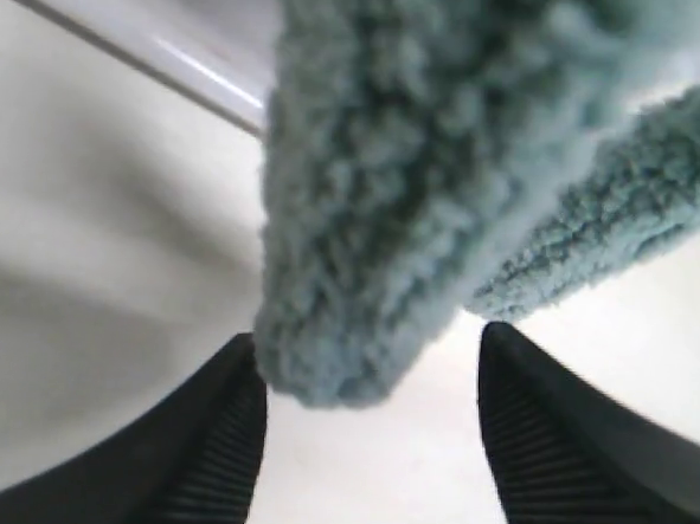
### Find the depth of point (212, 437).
3.3 in or so.

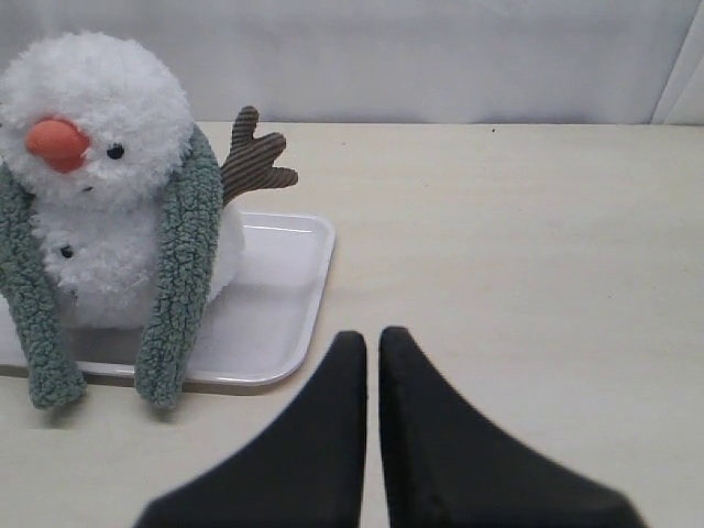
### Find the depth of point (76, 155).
11.1 in or so.

